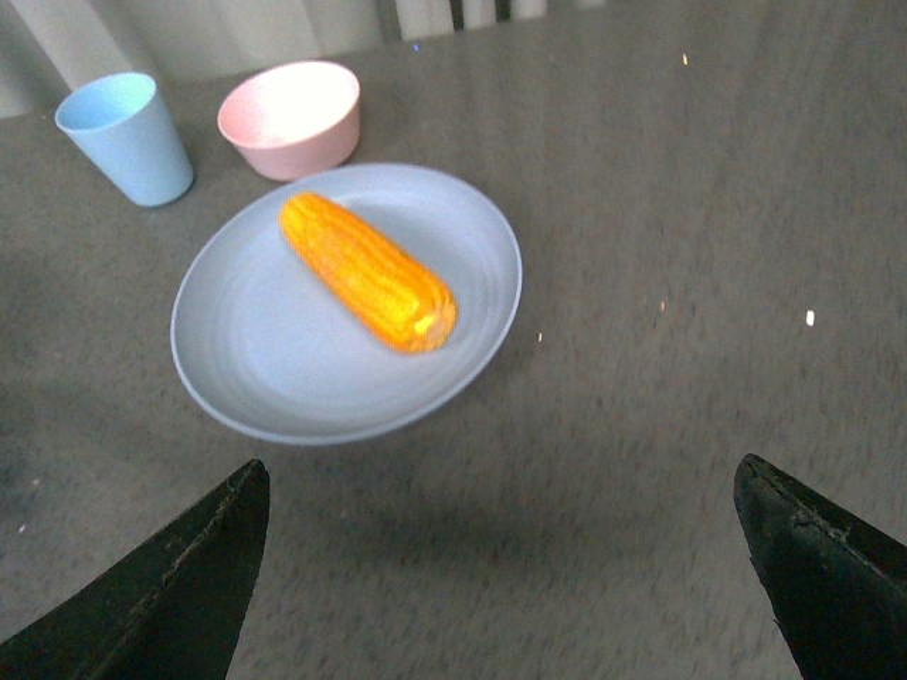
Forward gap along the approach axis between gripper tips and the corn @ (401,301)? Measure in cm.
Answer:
about 21 cm
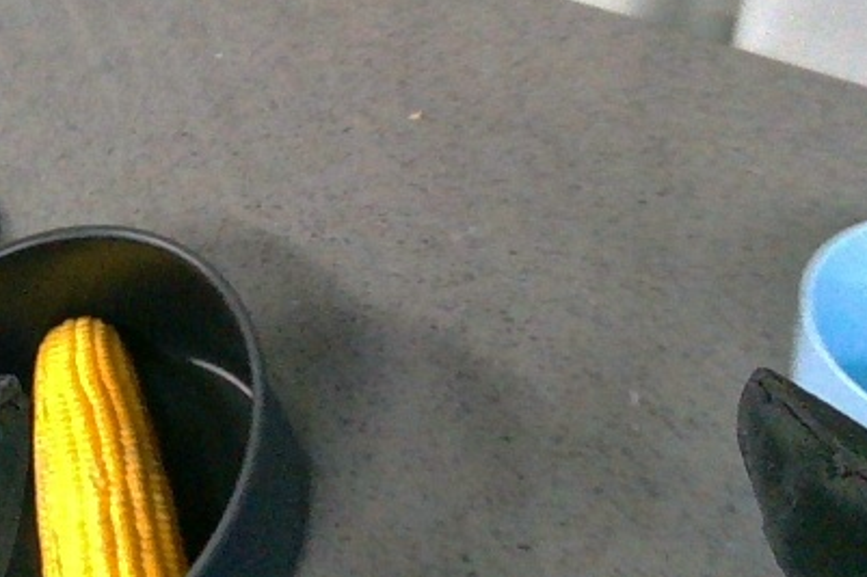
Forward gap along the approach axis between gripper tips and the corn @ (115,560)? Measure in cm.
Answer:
about 11 cm
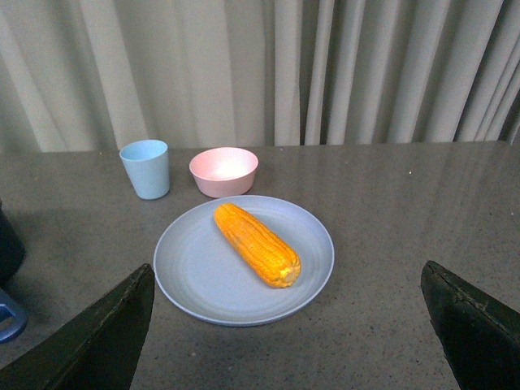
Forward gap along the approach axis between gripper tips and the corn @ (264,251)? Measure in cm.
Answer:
about 22 cm
